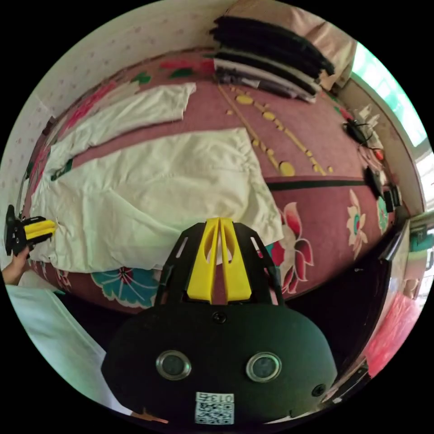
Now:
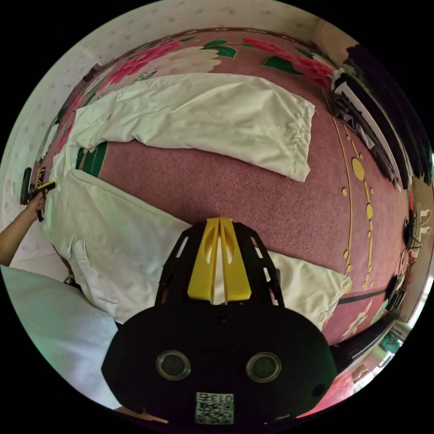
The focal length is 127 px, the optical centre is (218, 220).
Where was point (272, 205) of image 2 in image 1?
[167, 135]
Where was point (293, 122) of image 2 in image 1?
[176, 96]
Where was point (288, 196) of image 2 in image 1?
[178, 127]
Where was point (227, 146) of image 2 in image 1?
[135, 122]
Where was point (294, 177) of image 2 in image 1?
[176, 116]
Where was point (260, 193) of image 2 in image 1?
[158, 134]
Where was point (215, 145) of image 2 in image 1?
[130, 124]
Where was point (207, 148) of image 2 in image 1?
[126, 128]
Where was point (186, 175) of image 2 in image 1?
[117, 146]
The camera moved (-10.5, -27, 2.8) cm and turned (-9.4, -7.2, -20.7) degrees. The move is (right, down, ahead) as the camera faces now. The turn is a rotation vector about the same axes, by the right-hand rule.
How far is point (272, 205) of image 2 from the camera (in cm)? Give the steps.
Match in image 1: (167, 135)
Lens distortion: too large to triangulate
Estimated depth ≈ 22.0 cm
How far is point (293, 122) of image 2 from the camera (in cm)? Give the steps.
Match in image 1: (176, 96)
Lens distortion: too large to triangulate
Estimated depth ≈ 19.8 cm
